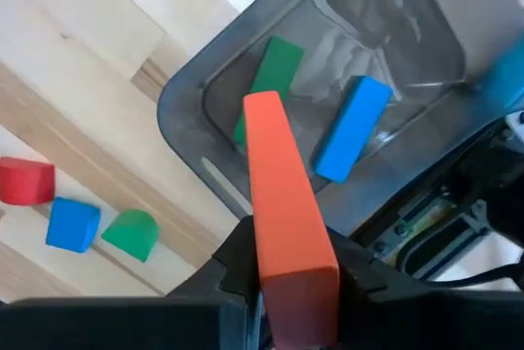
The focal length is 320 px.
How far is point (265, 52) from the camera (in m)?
0.208
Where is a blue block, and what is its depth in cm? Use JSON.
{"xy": [362, 108], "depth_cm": 22.0}
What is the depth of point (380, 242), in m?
0.246
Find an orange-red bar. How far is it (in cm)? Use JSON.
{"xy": [298, 263], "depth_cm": 6.8}
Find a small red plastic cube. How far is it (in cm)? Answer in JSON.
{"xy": [26, 176], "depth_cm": 22.6}
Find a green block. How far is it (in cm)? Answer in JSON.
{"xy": [131, 232], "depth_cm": 23.2}
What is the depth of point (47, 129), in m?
0.234
